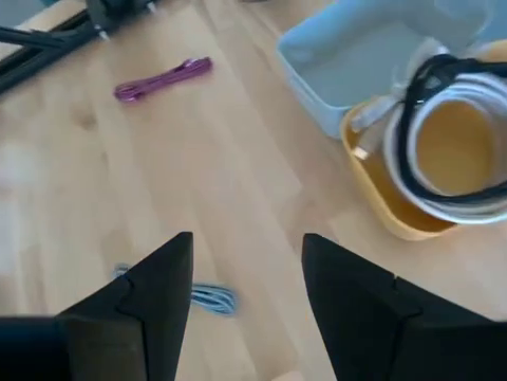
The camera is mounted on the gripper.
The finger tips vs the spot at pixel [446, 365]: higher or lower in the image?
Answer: In the image, the finger tips appear higher than the spot at pixel [446, 365].
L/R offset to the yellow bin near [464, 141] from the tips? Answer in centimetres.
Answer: 25.5 centimetres to the right or so.
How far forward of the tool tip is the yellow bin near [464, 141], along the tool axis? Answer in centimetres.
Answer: 26.9 centimetres ahead.
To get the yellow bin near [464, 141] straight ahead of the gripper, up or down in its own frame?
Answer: Move down.
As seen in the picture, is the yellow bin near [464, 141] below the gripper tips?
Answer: No.
